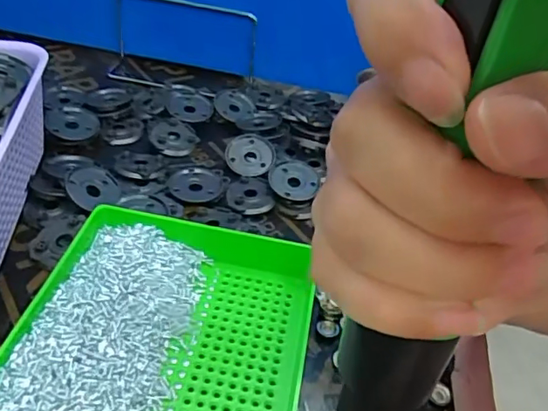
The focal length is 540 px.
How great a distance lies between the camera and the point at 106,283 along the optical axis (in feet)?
1.01

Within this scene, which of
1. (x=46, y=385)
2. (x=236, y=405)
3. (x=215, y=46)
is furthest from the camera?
(x=215, y=46)

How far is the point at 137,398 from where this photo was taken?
27.6 cm

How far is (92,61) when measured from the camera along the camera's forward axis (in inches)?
22.53

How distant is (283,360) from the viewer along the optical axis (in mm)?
312

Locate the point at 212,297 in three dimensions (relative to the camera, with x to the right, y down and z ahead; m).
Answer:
(-0.038, 0.057, 0.341)

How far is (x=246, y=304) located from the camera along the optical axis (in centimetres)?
34.0

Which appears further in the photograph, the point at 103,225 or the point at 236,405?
the point at 103,225

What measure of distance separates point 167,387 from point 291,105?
0.32 metres

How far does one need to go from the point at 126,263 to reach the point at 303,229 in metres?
0.15

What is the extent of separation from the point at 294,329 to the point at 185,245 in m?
0.09

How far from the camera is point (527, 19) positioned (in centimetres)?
11.0

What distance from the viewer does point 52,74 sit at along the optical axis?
21.55 inches

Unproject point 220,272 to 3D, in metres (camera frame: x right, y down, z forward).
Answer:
(-0.035, 0.044, 0.355)

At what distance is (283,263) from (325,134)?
18.6 centimetres

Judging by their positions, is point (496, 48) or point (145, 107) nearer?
point (496, 48)

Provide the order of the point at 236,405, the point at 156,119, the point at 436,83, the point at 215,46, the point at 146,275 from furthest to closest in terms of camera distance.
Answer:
the point at 215,46 → the point at 156,119 → the point at 146,275 → the point at 236,405 → the point at 436,83

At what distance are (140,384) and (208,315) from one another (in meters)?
0.06

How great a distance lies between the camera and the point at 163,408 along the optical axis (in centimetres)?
28.0

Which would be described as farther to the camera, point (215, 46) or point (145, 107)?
point (215, 46)

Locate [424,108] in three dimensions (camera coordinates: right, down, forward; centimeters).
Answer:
(3.2, -2.0, 11.0)

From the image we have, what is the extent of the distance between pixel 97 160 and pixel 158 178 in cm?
5.5

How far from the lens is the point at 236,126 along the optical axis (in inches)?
19.53
